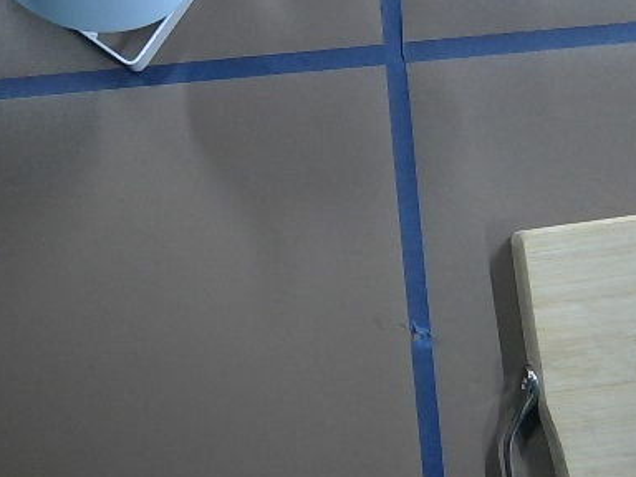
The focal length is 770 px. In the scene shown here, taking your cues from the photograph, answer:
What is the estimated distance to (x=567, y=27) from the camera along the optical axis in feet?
1.216

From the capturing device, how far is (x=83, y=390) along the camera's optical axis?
1.160 ft

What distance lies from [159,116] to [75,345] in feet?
0.375

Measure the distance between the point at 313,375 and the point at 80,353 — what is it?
10.9cm

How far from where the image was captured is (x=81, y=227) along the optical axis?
358 mm

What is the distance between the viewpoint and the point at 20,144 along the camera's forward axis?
1.178ft

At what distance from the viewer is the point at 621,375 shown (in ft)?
1.145

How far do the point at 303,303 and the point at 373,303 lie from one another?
3.2 cm

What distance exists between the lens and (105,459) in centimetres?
35.2

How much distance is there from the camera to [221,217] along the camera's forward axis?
1.183 feet

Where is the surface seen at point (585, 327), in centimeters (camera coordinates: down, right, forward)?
(4.0, 11.9, 34.9)

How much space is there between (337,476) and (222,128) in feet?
0.560

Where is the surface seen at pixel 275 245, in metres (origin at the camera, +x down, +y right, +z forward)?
(0.003, -0.020, 0.361)

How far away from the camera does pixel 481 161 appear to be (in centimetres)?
36.6

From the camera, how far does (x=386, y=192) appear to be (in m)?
0.364

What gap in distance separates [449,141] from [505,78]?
0.132 ft

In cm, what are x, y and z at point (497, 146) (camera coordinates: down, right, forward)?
(-4.3, 8.4, 36.6)

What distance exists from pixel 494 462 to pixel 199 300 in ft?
0.510
